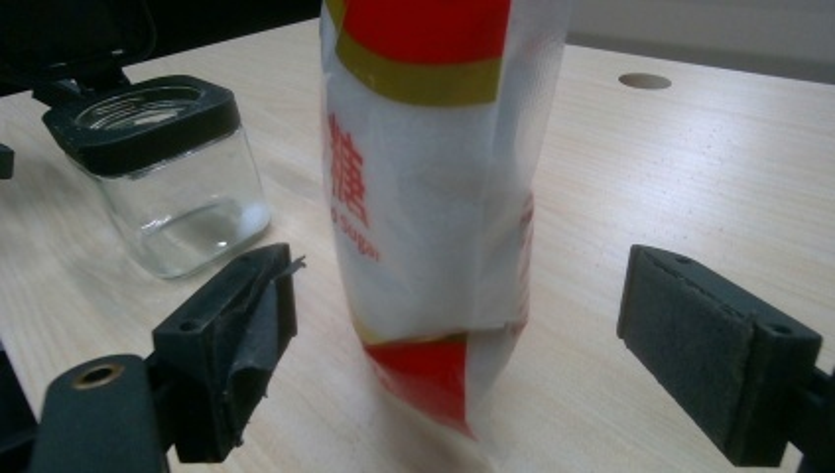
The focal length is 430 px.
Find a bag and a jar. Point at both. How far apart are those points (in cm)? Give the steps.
Bag: at (440, 66), depth: about 7.0 cm
Jar: at (152, 136), depth: about 18.6 cm
Offset across the image: about 12.1 cm
Depth offset = 18.6 - 7.0 = 11.6 cm
Total distance = sqrt(offset across the image^2 + depth offset^2) = sqrt(12.1^2 + 11.6^2) = 16.8 cm
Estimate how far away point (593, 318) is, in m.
0.200
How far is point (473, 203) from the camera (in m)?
0.084
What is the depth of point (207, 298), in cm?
7.4
